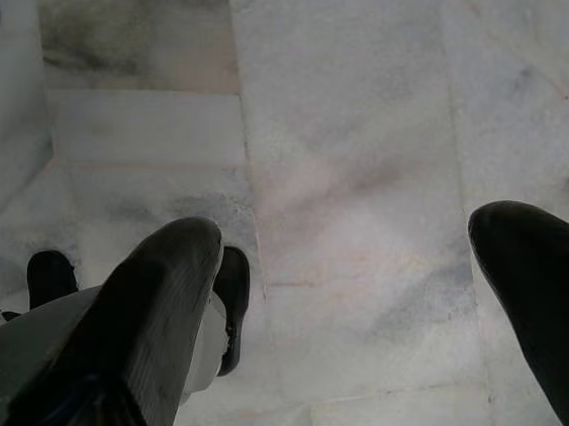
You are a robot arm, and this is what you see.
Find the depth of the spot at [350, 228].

about 63.9 centimeters

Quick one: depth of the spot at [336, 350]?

about 63.8 centimeters

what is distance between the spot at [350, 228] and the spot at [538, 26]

about 43.6 centimeters

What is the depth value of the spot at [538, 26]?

about 64.2 centimeters

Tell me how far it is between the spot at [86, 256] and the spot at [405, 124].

about 54.6 centimeters

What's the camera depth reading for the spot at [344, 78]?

about 64.4 centimeters

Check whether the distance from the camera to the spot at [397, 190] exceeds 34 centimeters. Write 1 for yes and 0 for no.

1

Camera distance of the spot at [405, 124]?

about 64.1 centimeters

